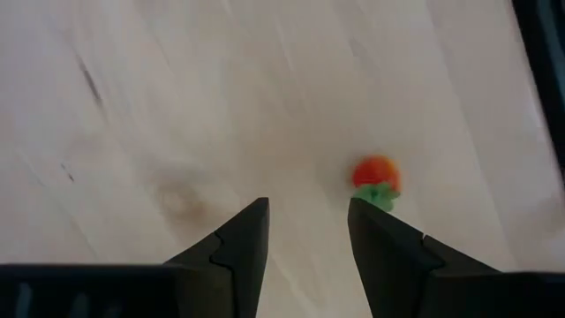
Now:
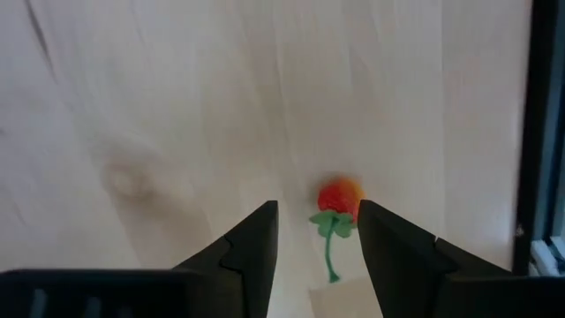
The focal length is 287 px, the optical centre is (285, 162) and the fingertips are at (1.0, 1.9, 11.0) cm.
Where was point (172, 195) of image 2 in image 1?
[218, 204]
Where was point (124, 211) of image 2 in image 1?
[178, 227]
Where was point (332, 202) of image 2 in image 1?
[368, 176]
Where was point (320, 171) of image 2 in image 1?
[349, 156]
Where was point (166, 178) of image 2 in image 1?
[209, 190]
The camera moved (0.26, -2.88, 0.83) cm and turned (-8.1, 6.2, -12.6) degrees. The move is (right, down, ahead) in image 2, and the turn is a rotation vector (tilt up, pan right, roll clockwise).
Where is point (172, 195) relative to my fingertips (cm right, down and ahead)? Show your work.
Match in image 1: (218, 204)
Lens distortion: small
With the camera's turn undone = (218, 204) rotated by (8.1, -6.2, 12.6) degrees = (182, 145)
Disparity in y = 145 - 195 = -50 px
Pixels from centre = 145 - 162 = -17 px
Depth = (focal length * move down - pixels from centre * move ahead) / disparity = (287 * (-2.88) - (-17) * 0.83) / (-50) = (-826.56 - (-14.11)) / (-50) = -812.45 / (-50) = 16.2 cm
Right of the camera = (x - centre x) * depth / focal length = (172 - 285) * 16.2 / 287 = -6.4 cm
Down from the camera = (y - centre y) * depth / focal length = (195 - 162) * 16.2 / 287 = 1.9 cm
Offset = (right, down, depth) - fingertips = (-6.4, 1.9, 16.2) - (1.0, 1.9, 11.0) = (-7.4, 0.0, 5.2) cm
Between the fingers? no
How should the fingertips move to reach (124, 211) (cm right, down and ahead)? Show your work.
Match in image 1: (178, 227)
Lens distortion: small
With the camera's turn undone = (178, 227) rotated by (8.1, -6.2, 12.6) degrees = (136, 159)
Disparity in y = 159 - 211 = -52 px
Pixels from centre = 159 - 162 = -3 px
Depth = (focal length * move down - pixels from centre * move ahead) / disparity = (287 * (-2.88) - (-3) * 0.83) / (-52) = (-826.56 - (-2.49)) / (-52) = -824.07 / (-52) = 15.8 cm
Right of the camera = (x - centre x) * depth / focal length = (124 - 285) * 15.8 / 287 = -8.9 cm
Down from the camera = (y - centre y) * depth / focal length = (211 - 162) * 15.8 / 287 = 2.7 cm
Offset = (right, down, depth) - fingertips = (-8.9, 2.7, 15.8) - (1.0, 1.9, 11.0) = (-9.9, 0.8, 4.8) cm
Between the fingers? no
